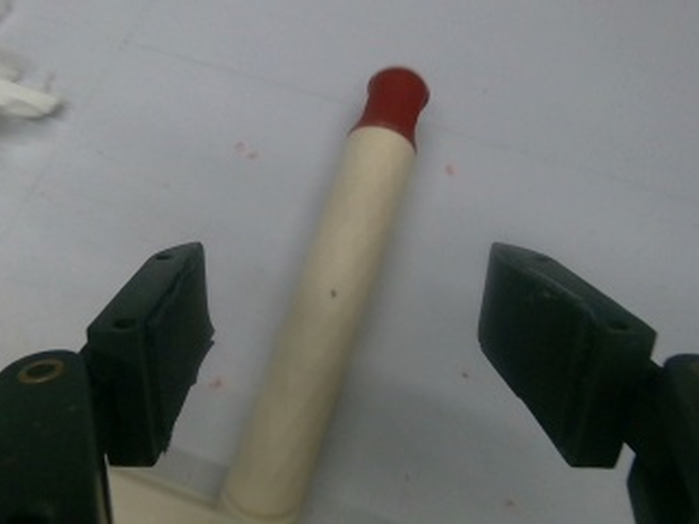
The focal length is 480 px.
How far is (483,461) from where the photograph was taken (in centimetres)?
13.7

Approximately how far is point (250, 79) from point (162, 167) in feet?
0.158

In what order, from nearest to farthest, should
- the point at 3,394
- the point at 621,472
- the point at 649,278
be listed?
the point at 3,394, the point at 621,472, the point at 649,278

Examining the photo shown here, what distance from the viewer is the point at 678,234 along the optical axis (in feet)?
0.564

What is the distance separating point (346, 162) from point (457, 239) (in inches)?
1.77

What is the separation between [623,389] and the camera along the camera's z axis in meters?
0.073

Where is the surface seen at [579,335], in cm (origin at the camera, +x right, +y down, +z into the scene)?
(3.5, 1.1, 7.6)

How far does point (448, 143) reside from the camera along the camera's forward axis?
17.5 centimetres

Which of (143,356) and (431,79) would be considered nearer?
(143,356)

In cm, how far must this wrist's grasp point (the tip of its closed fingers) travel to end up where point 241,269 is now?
4.9

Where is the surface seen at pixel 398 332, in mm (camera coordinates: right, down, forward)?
(15, 22, 147)

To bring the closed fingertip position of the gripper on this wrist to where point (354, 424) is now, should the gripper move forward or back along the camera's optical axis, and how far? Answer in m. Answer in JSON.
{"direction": "forward", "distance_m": 0.023}

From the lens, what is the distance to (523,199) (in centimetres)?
17.0

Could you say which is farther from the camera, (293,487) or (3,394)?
(293,487)

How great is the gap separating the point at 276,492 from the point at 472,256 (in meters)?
0.094

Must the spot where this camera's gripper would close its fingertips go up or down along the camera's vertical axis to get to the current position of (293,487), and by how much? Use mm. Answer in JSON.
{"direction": "down", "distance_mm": 50}

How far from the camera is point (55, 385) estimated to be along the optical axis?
0.060 m

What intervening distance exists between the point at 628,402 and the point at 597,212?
11.4 cm

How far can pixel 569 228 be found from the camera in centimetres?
16.8

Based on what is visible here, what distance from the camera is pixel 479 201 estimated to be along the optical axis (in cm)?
16.8

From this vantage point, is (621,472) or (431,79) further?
(431,79)

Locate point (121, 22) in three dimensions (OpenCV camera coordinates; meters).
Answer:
(-0.091, -0.095, 0.180)

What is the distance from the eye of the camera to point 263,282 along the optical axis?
0.485 ft

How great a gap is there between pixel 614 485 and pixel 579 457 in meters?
0.080

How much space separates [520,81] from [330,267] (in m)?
0.114

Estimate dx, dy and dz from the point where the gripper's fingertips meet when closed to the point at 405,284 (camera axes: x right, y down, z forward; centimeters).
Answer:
(1.9, 0.1, 4.1)

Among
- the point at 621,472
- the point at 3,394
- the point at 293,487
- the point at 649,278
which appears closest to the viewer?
the point at 3,394
